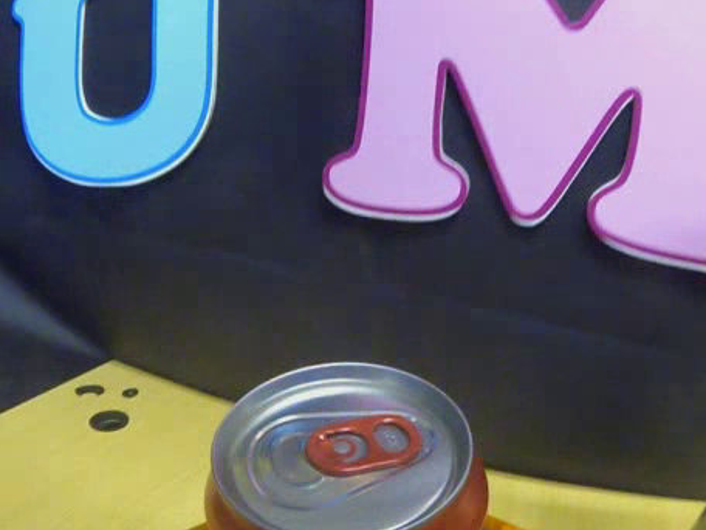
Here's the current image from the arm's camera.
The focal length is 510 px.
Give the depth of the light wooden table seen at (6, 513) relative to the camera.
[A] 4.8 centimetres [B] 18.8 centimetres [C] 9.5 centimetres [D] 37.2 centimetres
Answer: [D] 37.2 centimetres
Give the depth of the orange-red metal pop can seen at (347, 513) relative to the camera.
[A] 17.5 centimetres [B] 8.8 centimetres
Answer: [B] 8.8 centimetres
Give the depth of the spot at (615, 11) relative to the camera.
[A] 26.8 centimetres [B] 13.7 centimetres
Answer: [A] 26.8 centimetres
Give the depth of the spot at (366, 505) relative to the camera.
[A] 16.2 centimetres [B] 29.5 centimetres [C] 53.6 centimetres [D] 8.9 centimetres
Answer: [D] 8.9 centimetres
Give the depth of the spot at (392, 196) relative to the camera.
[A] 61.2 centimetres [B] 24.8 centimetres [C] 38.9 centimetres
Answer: [C] 38.9 centimetres
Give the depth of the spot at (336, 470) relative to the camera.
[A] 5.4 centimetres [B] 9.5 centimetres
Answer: [B] 9.5 centimetres
